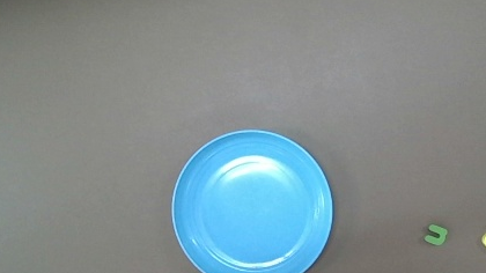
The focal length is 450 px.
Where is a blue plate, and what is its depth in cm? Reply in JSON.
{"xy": [252, 196], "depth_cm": 56.8}
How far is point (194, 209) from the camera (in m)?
0.568
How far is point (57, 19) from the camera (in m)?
0.576
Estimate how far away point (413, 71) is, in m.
0.557
